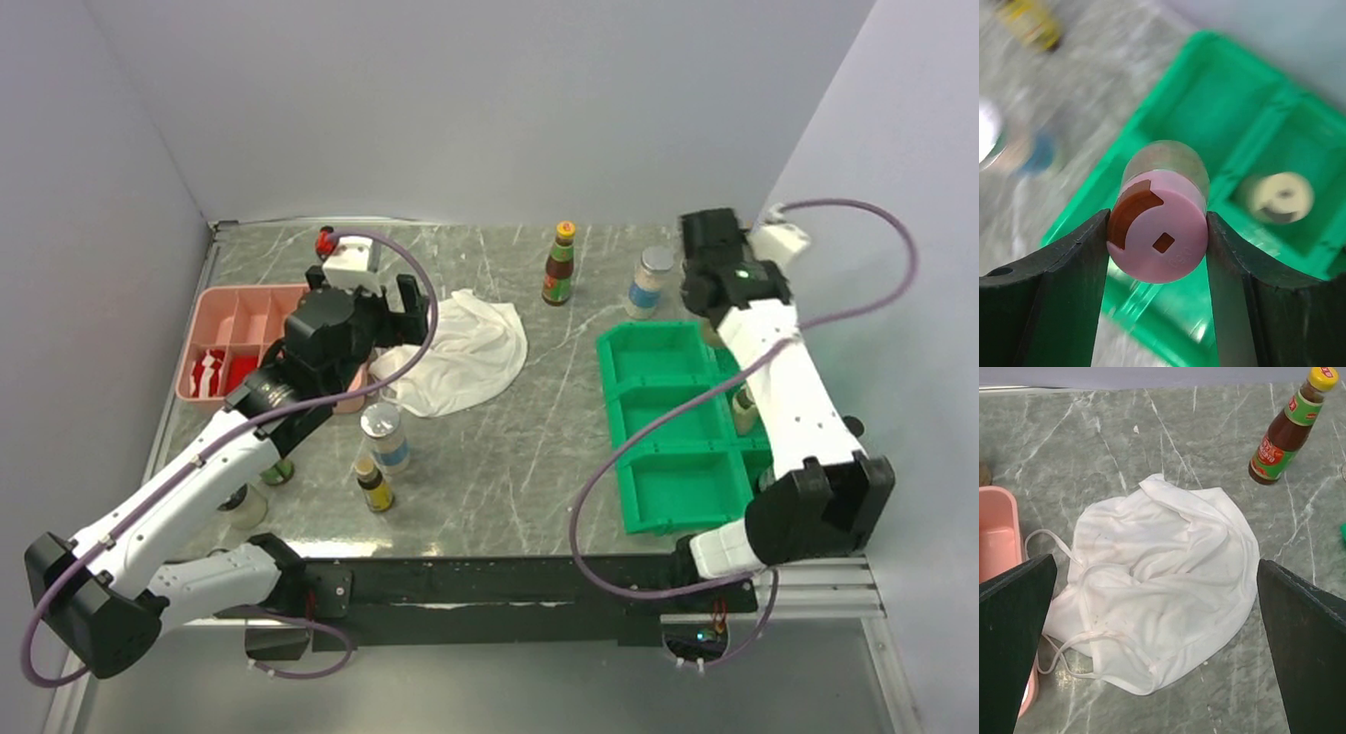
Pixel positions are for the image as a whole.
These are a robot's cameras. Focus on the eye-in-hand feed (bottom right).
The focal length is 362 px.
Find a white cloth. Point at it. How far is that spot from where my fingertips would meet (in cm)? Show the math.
Where the fingertips would meet: at (1155, 566), depth ≈ 14.9 cm
White cloth: at (1153, 576), depth ≈ 43.8 cm
Ahead = object depth - fingertip depth = 43.8 - 14.9 = 28.9 cm
Right of the fingertips ≈ -1.4 cm
Down from the fingertips ≈ 4.7 cm
Total distance = √(ahead² + right² + down²) = √(28.9² + (-1.4)² + 4.7²) = 29.3 cm
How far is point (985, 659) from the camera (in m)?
0.095
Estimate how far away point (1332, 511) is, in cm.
55.4
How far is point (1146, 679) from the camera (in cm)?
39.3
